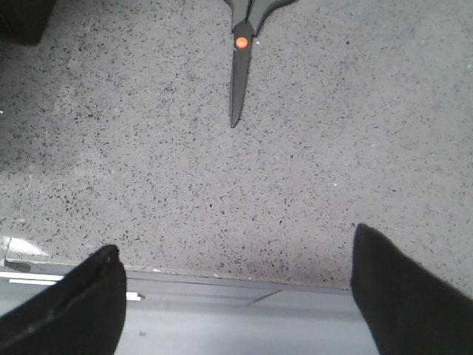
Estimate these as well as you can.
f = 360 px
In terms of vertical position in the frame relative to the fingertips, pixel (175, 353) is further down.
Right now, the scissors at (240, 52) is 23.9 cm from the gripper tips.
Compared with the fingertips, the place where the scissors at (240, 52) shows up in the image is higher.
